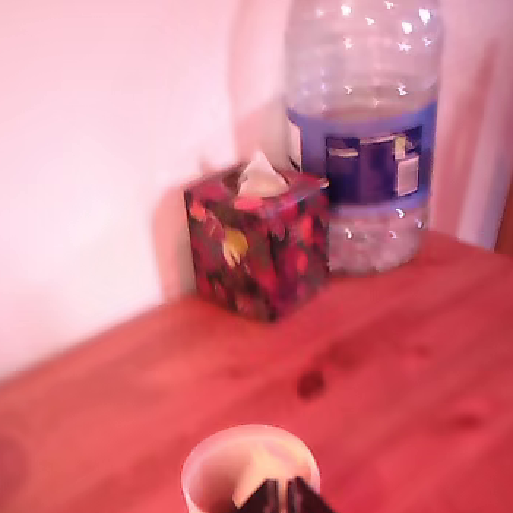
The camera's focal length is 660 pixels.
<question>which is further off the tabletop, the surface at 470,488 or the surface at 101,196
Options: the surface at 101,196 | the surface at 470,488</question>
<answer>the surface at 101,196</answer>
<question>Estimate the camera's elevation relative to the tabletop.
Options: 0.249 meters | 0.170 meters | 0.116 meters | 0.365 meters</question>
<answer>0.365 meters</answer>
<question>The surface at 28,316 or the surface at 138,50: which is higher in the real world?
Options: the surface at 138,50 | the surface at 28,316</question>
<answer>the surface at 138,50</answer>
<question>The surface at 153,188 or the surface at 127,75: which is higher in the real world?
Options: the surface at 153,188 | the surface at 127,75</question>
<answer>the surface at 127,75</answer>
